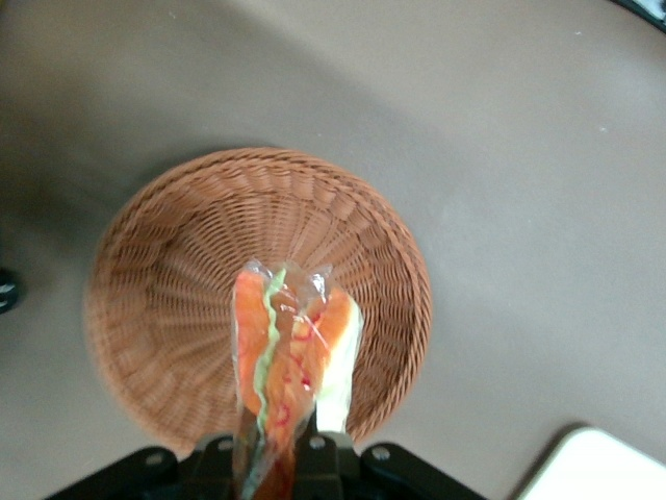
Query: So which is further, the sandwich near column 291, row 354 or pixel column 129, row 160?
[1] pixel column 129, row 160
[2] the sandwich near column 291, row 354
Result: [1] pixel column 129, row 160
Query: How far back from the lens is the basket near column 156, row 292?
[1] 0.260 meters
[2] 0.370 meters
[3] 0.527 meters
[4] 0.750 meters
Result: [2] 0.370 meters
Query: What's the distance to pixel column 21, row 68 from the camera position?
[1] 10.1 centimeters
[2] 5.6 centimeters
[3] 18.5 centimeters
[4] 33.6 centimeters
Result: [4] 33.6 centimeters
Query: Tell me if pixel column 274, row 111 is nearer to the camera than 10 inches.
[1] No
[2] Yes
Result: [1] No
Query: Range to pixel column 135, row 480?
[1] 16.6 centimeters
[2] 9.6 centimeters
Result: [2] 9.6 centimeters
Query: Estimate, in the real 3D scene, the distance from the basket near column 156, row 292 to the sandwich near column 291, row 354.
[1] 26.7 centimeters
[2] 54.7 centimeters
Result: [1] 26.7 centimeters
